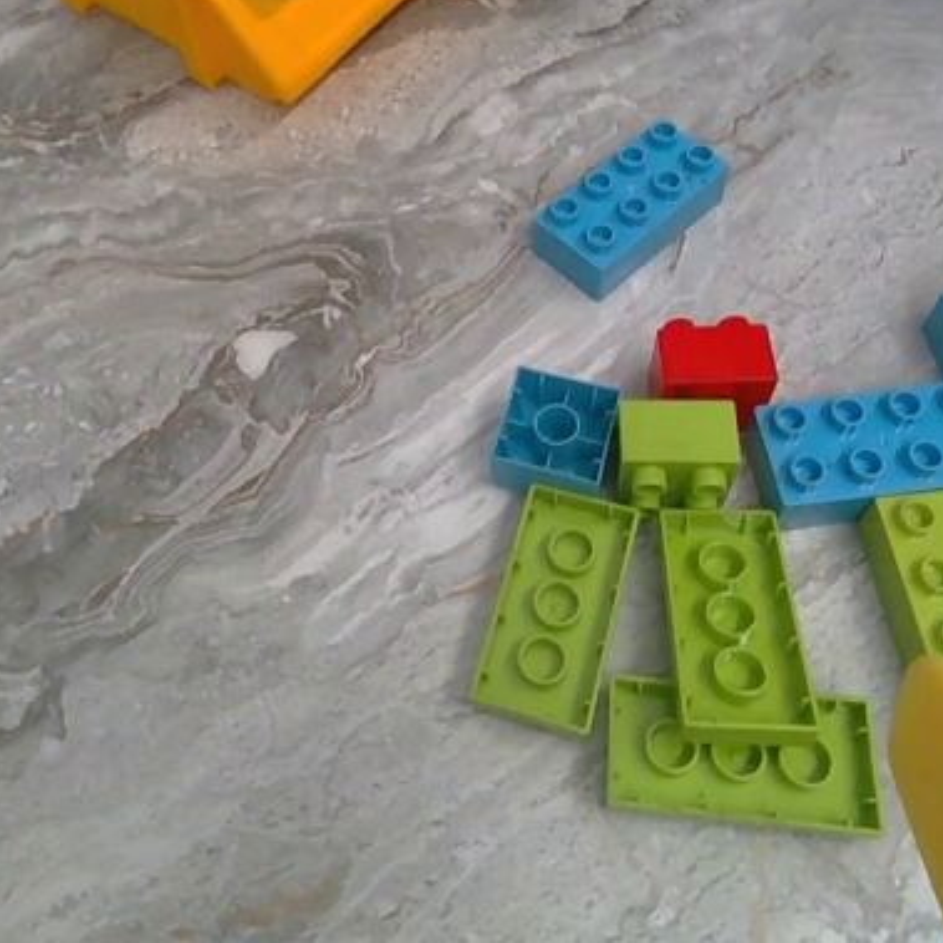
If a robot that mixes up left and right were told to grab the one on the left in this view, which of the light blue brick at pixel column 822, row 456 or the studded blue brick at pixel column 663, row 182 would it grab?
The light blue brick.

Which side edge of the image does the lime green brick at pixel column 541, row 670 manage to be nearer to than the light blue brick at pixel column 822, row 456, right or left?
Left.

Would a line sliding down from the top of the photo reach the studded blue brick at pixel column 663, row 182 before the light blue brick at pixel column 822, row 456?
Yes.

